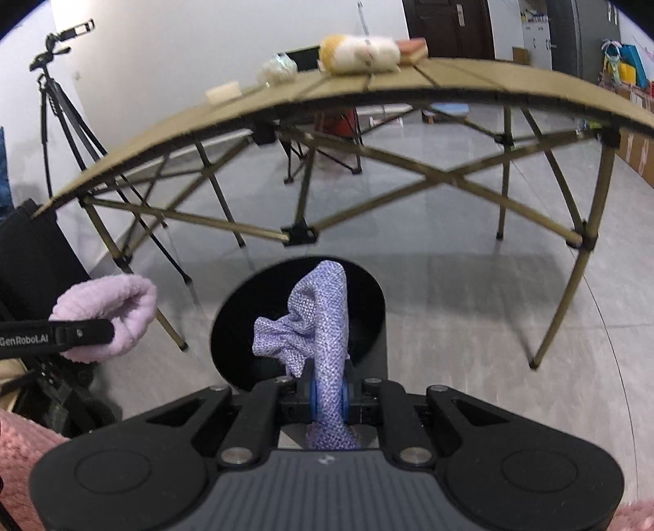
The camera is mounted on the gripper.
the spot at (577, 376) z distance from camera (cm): 44.8
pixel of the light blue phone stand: not in view
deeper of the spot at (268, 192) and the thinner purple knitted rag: spot at (268, 192)
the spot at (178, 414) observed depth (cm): 7.2
